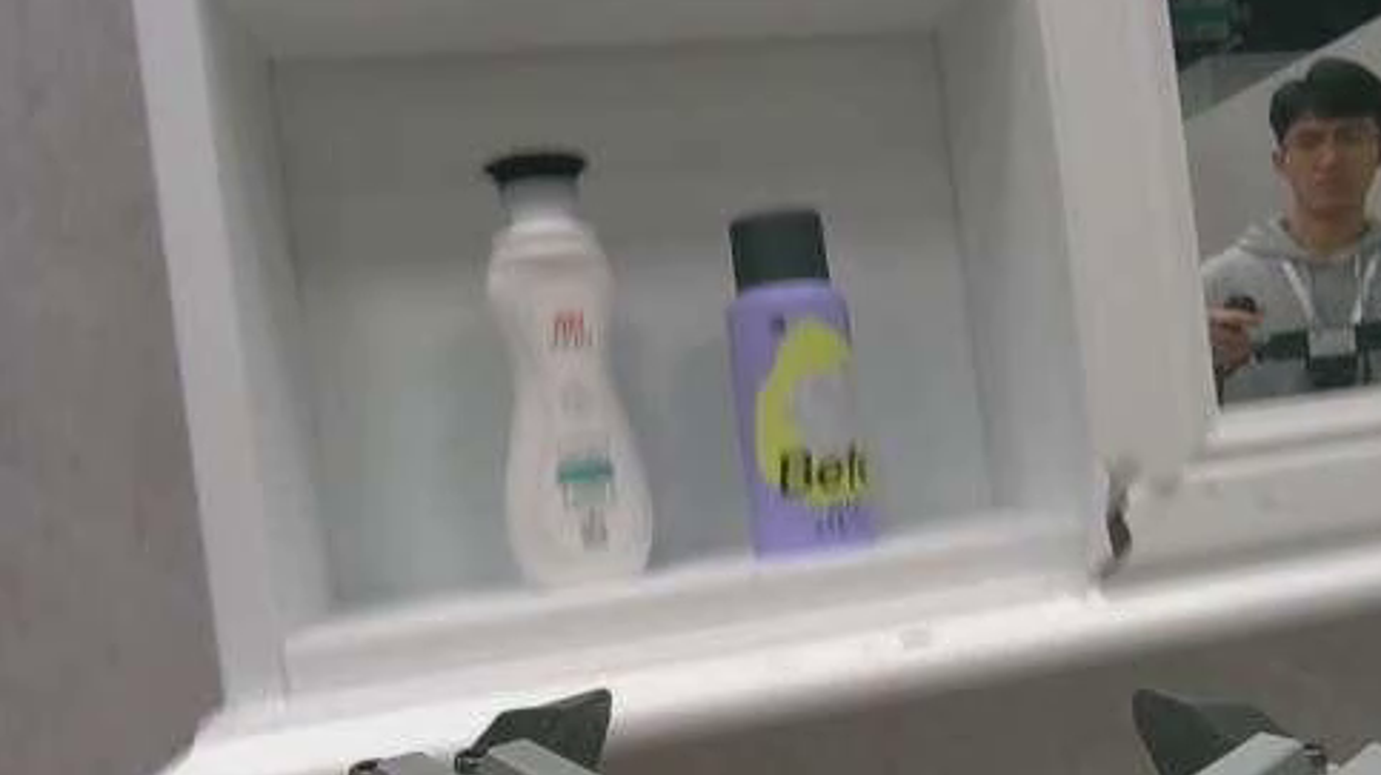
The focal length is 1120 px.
1. How wide does the black cap seen at (776, 244) measure?
Options: 8.1 centimetres | 5.1 centimetres | 3.3 centimetres
3.3 centimetres
2. Find the true width of the small purple bottle seen at (790, 321).
Options: 4.2 centimetres | 9.3 centimetres | 6.3 centimetres | 2.8 centimetres
4.2 centimetres
3. Quick one: depth of the black cap seen at (776, 244)?
Options: 22.1 centimetres | 12.0 centimetres | 40.8 centimetres | 75.3 centimetres
40.8 centimetres
4. What's the real length of the small purple bottle seen at (790, 321), longest dimension?
Options: 12.3 centimetres | 7.9 centimetres
12.3 centimetres
